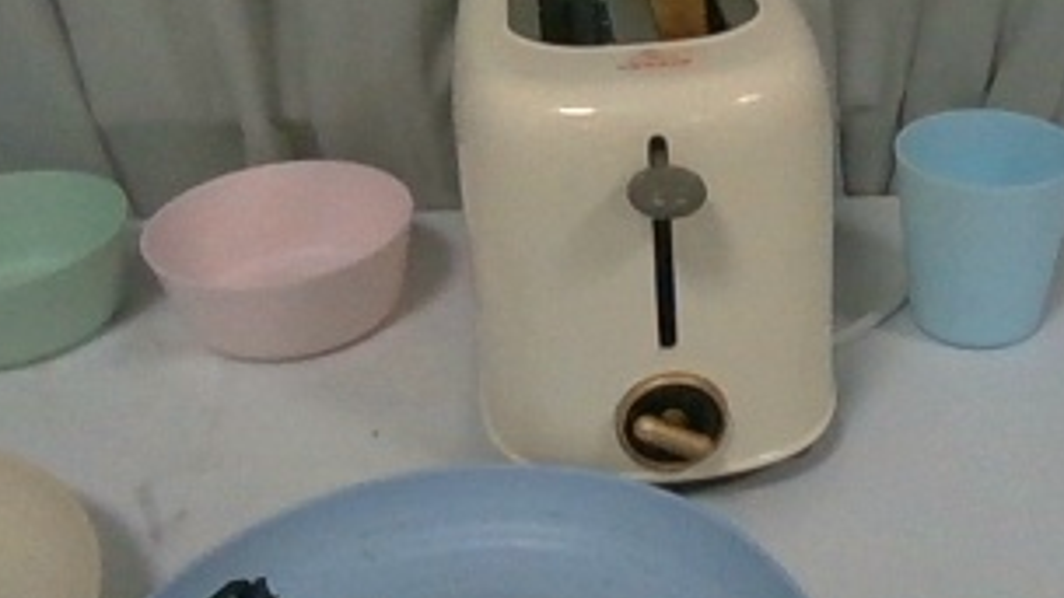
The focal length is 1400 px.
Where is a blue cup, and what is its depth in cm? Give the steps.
Position in the image: (1002, 152)
Edge pixels: (988, 110), (988, 347)
Apparent size = 347 - 110 = 237 px
Real size ≈ 10.5 cm
Depth = focal length * real size / apparent size = 1400 * 10.5 / 237 = 62.0 cm
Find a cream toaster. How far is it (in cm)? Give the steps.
Position in the image: (645, 173)
Edge pixels: (463, 197), (831, 197)
Apparent size = 831 - 463 = 368 px
Real size ≈ 12.4 cm
Depth = focal length * real size / apparent size = 1400 * 12.4 / 368 = 47.2 cm
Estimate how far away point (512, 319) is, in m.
0.481
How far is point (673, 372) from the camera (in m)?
0.480
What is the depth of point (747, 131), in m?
0.446
